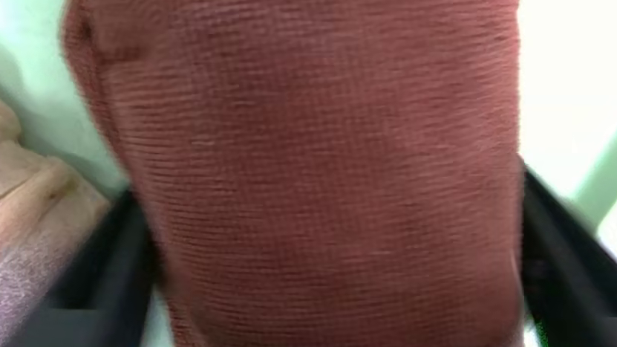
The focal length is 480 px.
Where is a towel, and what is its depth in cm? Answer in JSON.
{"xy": [330, 176], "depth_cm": 7.4}
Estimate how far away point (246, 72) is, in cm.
7.0
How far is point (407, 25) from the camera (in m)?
0.069
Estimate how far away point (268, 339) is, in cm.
8.5
